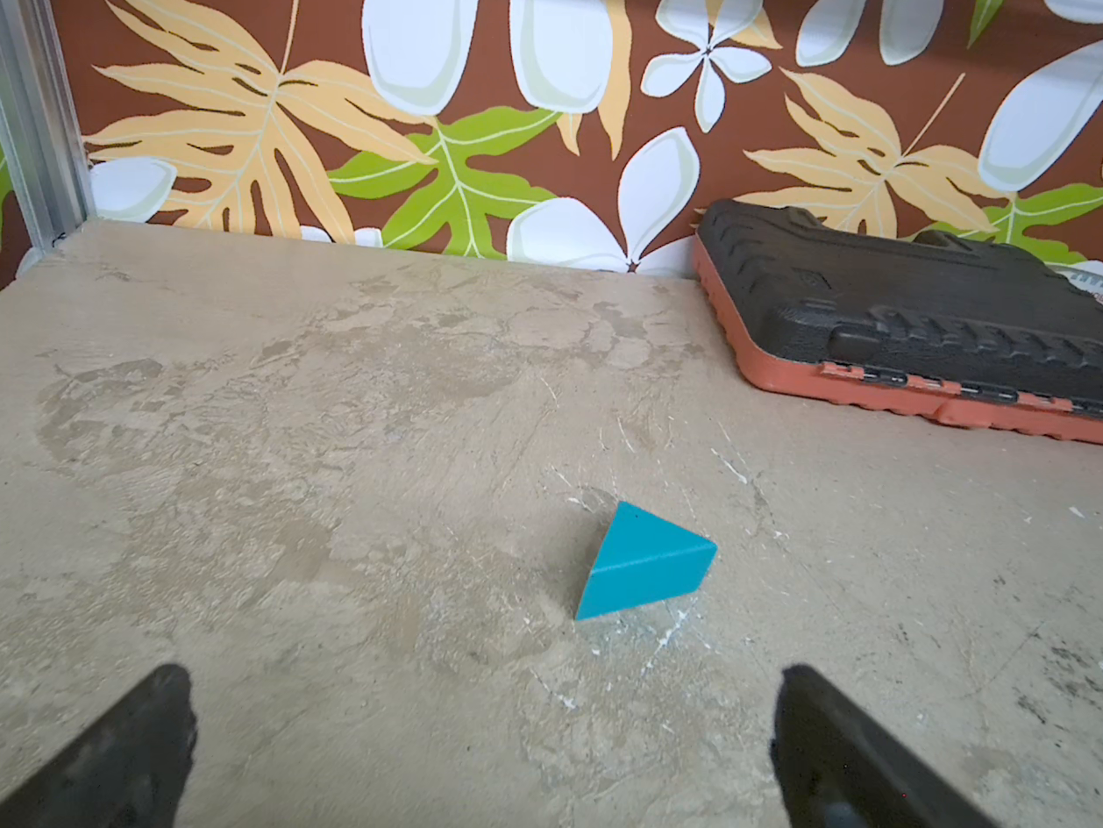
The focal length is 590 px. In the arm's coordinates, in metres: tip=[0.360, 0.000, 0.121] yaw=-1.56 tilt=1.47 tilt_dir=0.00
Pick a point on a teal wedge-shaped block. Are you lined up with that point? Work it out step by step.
Teal wedge-shaped block: pixel (643, 563)
Going straight down, the gripper lands: below the picture
Gap right in the picture: about 0.074 m
Gap up in the picture: about 0.100 m
Picture right, in the arm's axes = (cos(yaw), sin(yaw)) = (cos(-1.56), sin(-1.56)) = (0.011, -1.000)
Picture up, in the arm's axes = (-sin(yaw), cos(yaw)) = (1.000, 0.011)
Move = gap right * picture right + gap up * picture up = 0.074 * (0.011, -1.000) + 0.100 * (1.000, 0.011) = (0.101, -0.073) m
Goal = tip + move = (0.360, 0.000) + (0.101, -0.073) = (0.461, -0.073) m
Distance to move = sqrt(0.101^2 + (-0.073)^2) = 0.125 m
Lined up (within 0.02 m)? 0.125 >= 0.02, so no
